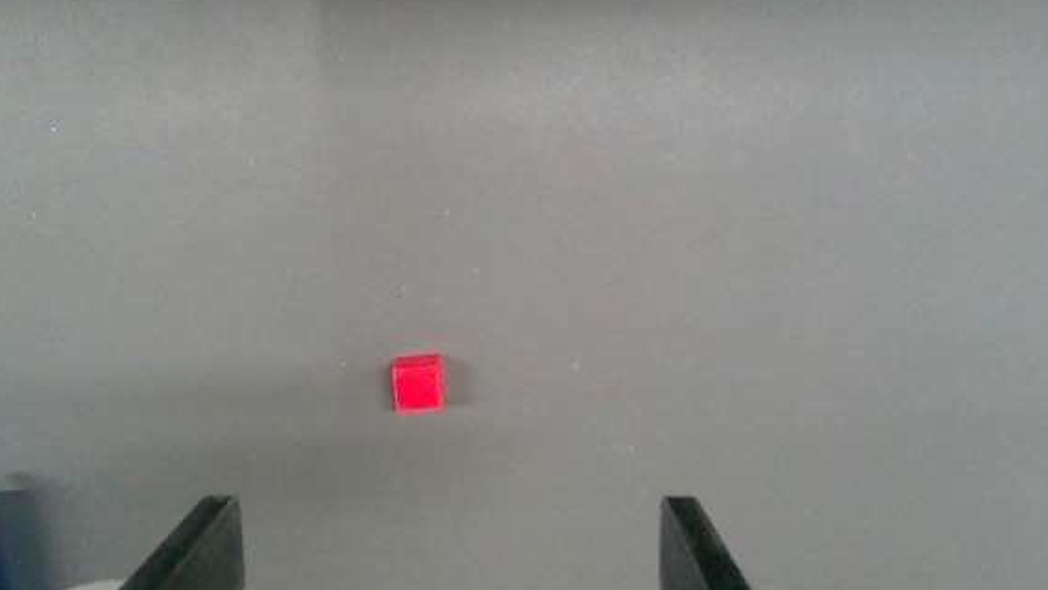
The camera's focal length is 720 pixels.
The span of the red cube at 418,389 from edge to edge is 3.8 cm.
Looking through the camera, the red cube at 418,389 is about 56.4 cm away.
